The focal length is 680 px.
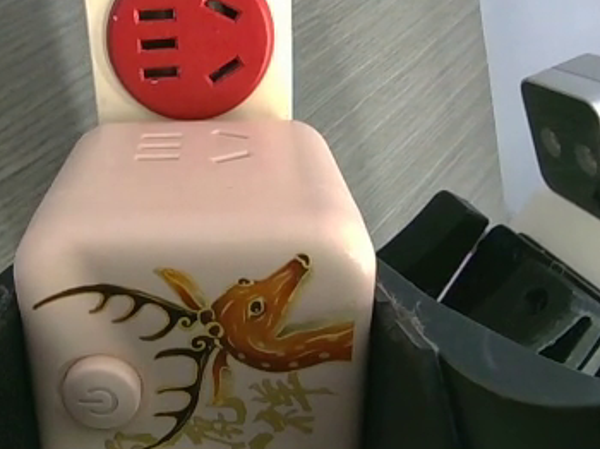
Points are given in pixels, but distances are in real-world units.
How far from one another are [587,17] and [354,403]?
41.3cm

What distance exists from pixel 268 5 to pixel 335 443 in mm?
84

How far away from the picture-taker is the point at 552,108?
0.679ft

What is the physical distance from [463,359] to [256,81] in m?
0.076

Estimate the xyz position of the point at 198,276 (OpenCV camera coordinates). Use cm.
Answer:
(-1.5, 0.8, 10.0)

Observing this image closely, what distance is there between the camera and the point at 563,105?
201mm

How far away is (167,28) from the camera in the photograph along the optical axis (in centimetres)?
13.3

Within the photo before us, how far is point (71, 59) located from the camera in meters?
0.207

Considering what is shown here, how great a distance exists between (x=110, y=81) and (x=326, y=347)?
0.240ft

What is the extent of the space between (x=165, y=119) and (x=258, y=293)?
2.27 inches

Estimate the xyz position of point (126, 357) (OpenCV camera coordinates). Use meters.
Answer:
(-0.027, 0.021, 0.104)

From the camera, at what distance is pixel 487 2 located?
1.433 feet

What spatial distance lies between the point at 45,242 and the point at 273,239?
0.112ft

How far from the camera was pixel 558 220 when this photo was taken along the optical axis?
222mm

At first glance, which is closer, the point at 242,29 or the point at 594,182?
the point at 242,29

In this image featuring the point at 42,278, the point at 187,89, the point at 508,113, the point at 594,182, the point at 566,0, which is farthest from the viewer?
the point at 508,113

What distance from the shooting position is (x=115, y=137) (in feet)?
0.426

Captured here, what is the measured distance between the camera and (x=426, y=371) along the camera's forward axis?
0.302 feet

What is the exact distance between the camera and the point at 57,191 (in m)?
0.110

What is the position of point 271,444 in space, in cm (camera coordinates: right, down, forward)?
(-0.5, 3.6, 11.3)

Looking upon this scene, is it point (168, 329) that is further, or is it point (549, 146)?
point (549, 146)

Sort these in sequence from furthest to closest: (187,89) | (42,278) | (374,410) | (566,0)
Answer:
(566,0) → (187,89) → (374,410) → (42,278)

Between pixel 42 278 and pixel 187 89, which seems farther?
pixel 187 89
